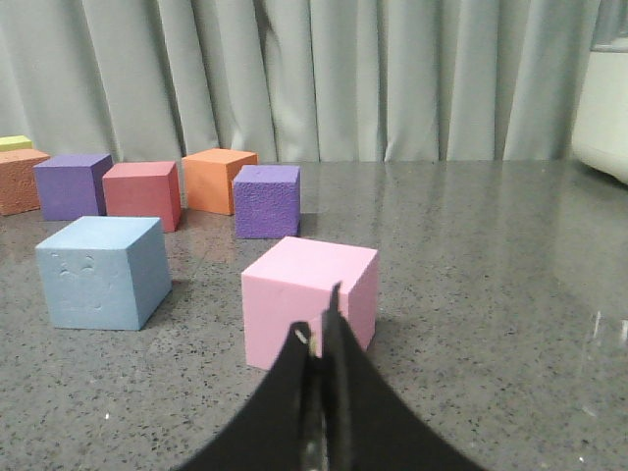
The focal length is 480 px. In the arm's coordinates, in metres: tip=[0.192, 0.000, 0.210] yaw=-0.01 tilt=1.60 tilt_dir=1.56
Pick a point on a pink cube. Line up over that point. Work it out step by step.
Pink cube: pixel (309, 299)
Where the gripper would land: below the picture
Gap right in the picture: about -0.007 m
Gap up in the picture: about 0.124 m
Picture right, in the arm's axes = (cos(yaw), sin(yaw)) = (cos(-0.01), sin(-0.01)) = (1.000, -0.010)
Picture up, in the arm's axes = (-sin(yaw), cos(yaw)) = (0.010, 1.000)
Move = gap right * picture right + gap up * picture up = -0.007 * (1.000, -0.010) + 0.124 * (0.010, 1.000) = (-0.006, 0.124) m
New position = tip + move = (0.192, 0.000) + (-0.006, 0.124) = (0.186, 0.124) m
Distance to move = sqrt((-0.006)^2 + 0.124^2) = 0.124 m
Lined up before moving (within 0.02 m)? 0.124 >= 0.02, so no
